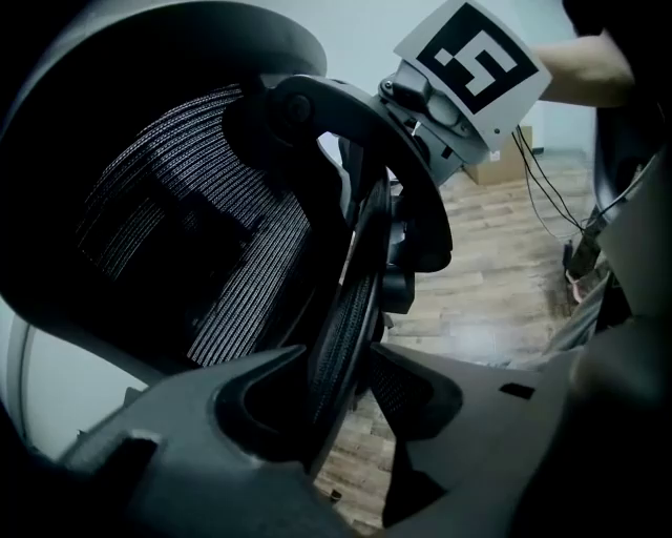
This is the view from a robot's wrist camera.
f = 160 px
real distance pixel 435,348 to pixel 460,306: 293 millimetres
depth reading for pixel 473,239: 976 millimetres
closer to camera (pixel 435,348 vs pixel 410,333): pixel 435,348
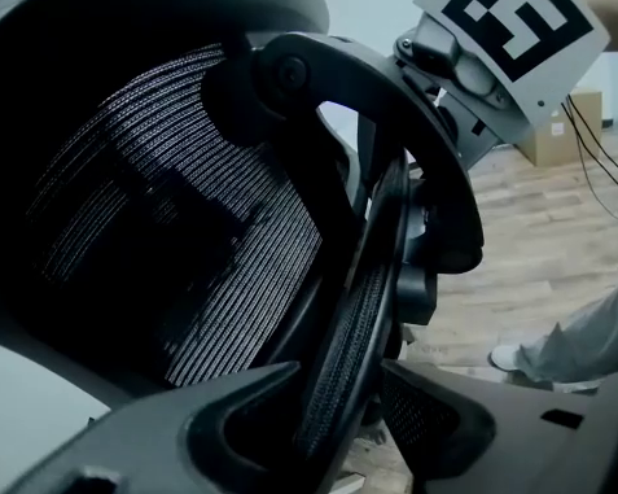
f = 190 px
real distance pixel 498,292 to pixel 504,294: 35 millimetres
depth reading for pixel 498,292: 676 millimetres
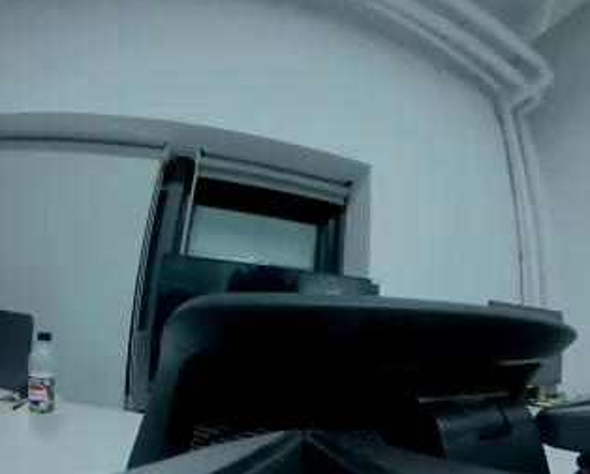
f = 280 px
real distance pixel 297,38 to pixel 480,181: 1248 millimetres
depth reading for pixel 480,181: 1473 millimetres
